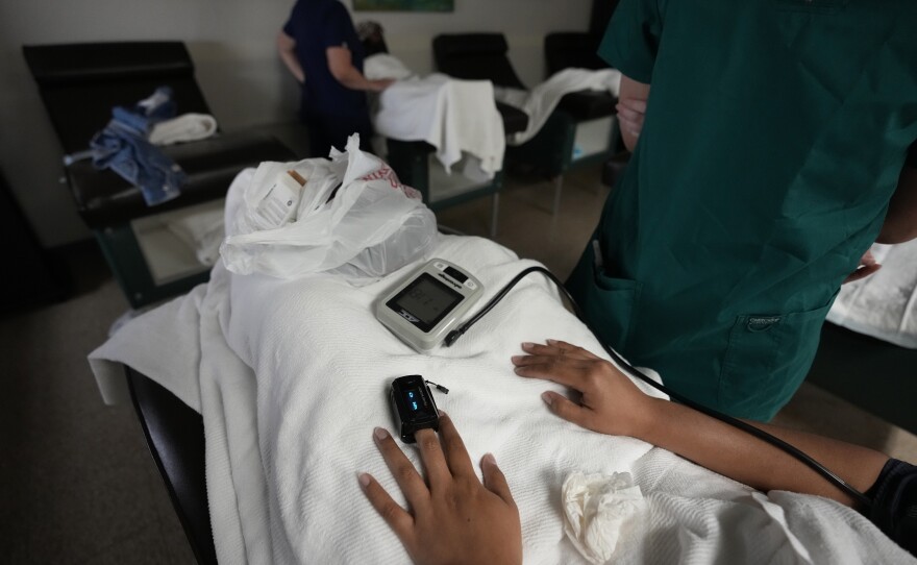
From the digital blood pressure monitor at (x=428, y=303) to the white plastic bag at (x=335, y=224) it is 182 mm.
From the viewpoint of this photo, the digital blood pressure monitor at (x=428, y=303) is 743 mm away.
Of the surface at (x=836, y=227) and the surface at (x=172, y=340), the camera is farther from the surface at (x=172, y=340).
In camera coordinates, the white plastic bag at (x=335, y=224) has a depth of 753 mm.
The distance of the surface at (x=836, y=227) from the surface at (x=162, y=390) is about 1003 mm.
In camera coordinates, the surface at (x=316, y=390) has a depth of 621 mm.
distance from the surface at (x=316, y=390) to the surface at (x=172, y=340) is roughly 366 mm
